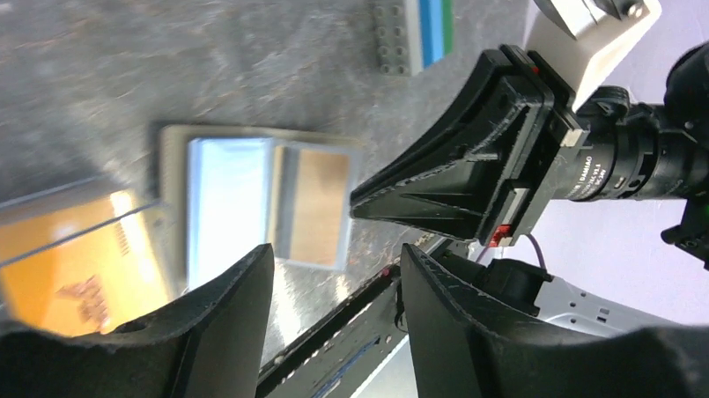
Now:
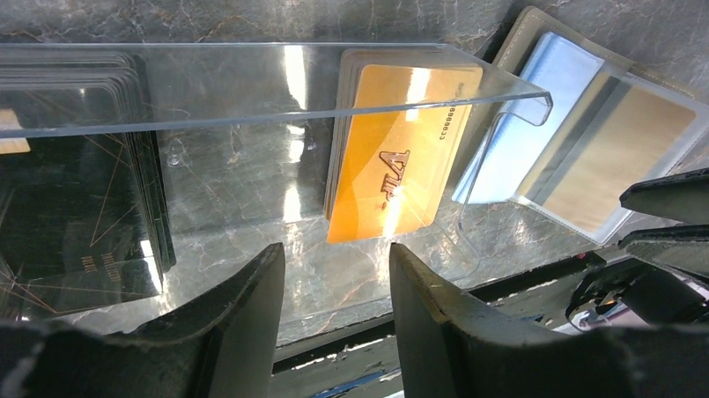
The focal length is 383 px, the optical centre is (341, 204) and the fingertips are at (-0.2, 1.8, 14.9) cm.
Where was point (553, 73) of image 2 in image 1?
[217, 165]
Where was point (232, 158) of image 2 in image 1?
out of view
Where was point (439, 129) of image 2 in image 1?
[118, 246]
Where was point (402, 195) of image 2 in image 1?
[116, 311]
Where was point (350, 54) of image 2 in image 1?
out of view
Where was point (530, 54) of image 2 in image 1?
[188, 158]
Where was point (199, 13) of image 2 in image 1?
out of view
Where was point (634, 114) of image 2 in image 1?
[312, 169]
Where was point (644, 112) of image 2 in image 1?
[317, 166]
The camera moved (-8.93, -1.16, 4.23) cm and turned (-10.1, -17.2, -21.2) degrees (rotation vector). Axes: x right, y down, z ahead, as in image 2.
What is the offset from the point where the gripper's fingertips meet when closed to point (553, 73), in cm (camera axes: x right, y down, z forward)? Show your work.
Same point in image 1: (217, 165)
Lens distortion: small
Without the rotation = (217, 165) rotated by (10.1, 17.2, 21.2) degrees = (366, 77)
Parallax in x = 366 - 553 = -187 px
Pixels from centre = 366 - 341 = 25 px
Depth = (focal length × move right - pixels from centre × move ahead) / parallax = (383 × (-8.93) - 25 × 4.23) / (-187) = (-3420.19 - 105.75) / (-187) = -3525.94 / (-187) = 18.9 cm
Right of the camera = (x - centre x) × depth / focal length = (553 - 341) × 18.9 / 383 = 10.5 cm
Down from the camera = (y - centre y) × depth / focal length = (73 - 204) × 18.9 / 383 = -6.5 cm
From the fingertips = (right, down, depth) - fingertips = (10.5, -6.5, 18.9) - (-0.2, 1.8, 14.9) = (10.7, -8.3, 4.0) cm
If I closed now, would that point be between the fingertips? no
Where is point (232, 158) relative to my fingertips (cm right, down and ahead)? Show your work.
Same point in image 1: out of view, so can't triangulate
Depth by eye ≈ 17.0 cm
Right of the camera = (x - centre x) × depth / focal length = (232 - 341) × 17.0 / 383 = -4.8 cm
Down from the camera = (y - centre y) × depth / focal length = (158 - 204) × 17.0 / 383 = -2.0 cm
From the fingertips = (right, down, depth) - fingertips = (-4.8, -2.0, 17.0) - (-0.2, 1.8, 14.9) = (-4.6, -3.8, 2.1) cm
If I closed now, would that point be between the fingertips? no
